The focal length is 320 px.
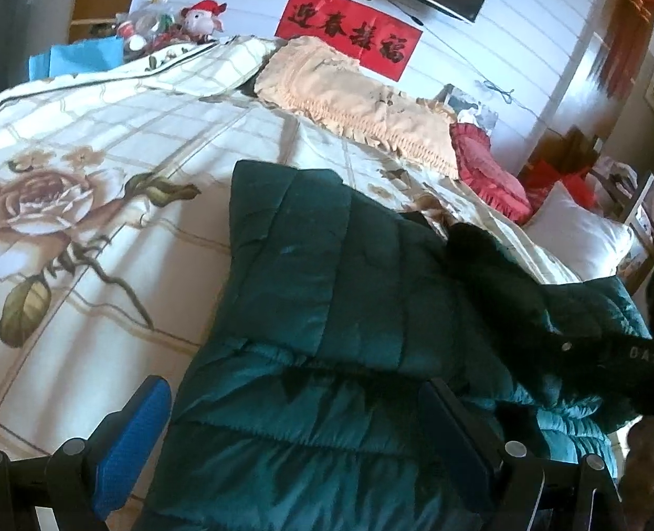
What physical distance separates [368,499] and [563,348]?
0.157 m

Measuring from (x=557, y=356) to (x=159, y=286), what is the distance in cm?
27.6

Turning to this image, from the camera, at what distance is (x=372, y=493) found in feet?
0.394

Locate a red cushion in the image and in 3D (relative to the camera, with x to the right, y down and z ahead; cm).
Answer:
[493, 169], at (56.1, -32.9, 95.2)

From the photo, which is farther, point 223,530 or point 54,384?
point 54,384

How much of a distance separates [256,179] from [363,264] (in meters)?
0.106

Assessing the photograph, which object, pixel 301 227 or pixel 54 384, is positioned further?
pixel 301 227

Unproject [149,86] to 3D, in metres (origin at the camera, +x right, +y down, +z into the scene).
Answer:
(-0.345, -0.377, 0.514)

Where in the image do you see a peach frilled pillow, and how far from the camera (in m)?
(351, 96), 0.863 m

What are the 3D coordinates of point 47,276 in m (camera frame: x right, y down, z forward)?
(-0.188, 0.002, 0.159)

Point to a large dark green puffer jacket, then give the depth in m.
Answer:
(309, 405), 0.144 m

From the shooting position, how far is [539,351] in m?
0.184

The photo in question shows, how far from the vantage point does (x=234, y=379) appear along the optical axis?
0.141 metres

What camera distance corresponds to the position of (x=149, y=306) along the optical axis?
0.180 m

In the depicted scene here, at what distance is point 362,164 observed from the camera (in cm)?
53.9

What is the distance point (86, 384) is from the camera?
0.411 feet

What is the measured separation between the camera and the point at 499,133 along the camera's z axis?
113.2 centimetres

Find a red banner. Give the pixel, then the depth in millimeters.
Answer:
(346, 33), 971 millimeters

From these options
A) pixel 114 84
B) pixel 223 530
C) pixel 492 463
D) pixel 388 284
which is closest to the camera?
pixel 492 463

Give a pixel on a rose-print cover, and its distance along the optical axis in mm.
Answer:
(37, 206), 197 mm

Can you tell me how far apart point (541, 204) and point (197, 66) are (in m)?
1.217

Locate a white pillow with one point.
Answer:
(577, 237)

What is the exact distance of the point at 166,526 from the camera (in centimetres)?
8.1
